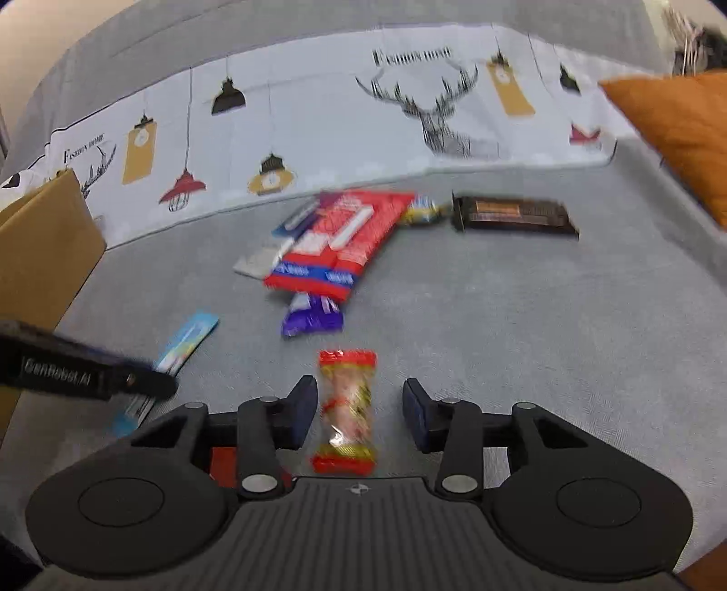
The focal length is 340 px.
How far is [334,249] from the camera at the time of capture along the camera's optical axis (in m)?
0.231

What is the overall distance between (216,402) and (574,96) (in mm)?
688

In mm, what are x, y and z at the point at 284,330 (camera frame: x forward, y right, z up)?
(205, -48, -15)

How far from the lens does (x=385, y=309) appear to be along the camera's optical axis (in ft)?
0.726

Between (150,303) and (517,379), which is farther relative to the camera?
(150,303)

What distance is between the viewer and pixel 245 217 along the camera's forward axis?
13.93 inches

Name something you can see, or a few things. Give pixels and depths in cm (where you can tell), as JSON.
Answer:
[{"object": "red-ended clear sausage snack", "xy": [347, 409]}, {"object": "cardboard box", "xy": [41, 254]}, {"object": "patterned white sheet", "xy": [345, 118], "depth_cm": 42.0}]

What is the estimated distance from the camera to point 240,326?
226mm

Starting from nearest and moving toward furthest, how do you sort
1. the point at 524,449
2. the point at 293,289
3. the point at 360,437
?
the point at 524,449, the point at 360,437, the point at 293,289

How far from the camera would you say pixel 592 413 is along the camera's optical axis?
5.64 inches

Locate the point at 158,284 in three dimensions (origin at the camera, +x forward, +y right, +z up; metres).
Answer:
(0.285, -0.195, 0.021)

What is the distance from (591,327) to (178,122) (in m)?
0.585

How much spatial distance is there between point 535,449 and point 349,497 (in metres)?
0.044

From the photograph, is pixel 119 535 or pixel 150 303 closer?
pixel 119 535

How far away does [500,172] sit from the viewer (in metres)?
0.365

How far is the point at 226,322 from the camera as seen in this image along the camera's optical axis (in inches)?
9.09

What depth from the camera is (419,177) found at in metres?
0.367

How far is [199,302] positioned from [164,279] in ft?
0.239
